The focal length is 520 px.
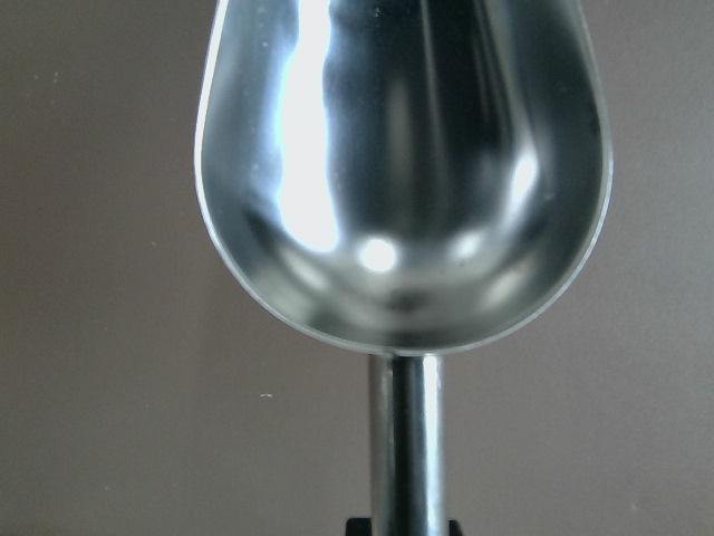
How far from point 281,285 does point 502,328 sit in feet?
0.186

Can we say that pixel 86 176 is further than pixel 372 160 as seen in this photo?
Yes

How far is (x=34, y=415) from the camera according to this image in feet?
0.800

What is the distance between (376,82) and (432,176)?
2.6 centimetres

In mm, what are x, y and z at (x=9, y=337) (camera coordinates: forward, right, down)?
(243, -165, 34)

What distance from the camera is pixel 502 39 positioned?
0.428 feet

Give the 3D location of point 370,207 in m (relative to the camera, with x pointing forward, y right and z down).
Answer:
(0.125, 0.003, -0.014)

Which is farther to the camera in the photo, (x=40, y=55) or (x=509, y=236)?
(x=40, y=55)

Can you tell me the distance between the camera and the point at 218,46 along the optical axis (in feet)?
0.398

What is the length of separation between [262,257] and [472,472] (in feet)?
0.573

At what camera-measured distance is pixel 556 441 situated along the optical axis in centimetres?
24.2

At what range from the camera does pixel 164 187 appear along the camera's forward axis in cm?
24.0

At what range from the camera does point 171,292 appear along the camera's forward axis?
0.792ft

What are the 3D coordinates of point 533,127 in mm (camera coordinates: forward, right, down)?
(129, 44, -35)

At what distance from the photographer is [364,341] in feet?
0.394

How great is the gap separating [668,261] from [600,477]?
0.106m

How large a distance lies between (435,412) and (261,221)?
2.29 inches

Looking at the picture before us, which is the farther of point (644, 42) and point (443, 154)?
point (644, 42)

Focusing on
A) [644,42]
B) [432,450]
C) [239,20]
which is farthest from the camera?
[644,42]

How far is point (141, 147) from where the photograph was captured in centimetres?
23.9

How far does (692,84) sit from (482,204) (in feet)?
0.578

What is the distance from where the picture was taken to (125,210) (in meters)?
0.240

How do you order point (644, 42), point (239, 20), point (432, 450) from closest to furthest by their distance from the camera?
point (432, 450), point (239, 20), point (644, 42)
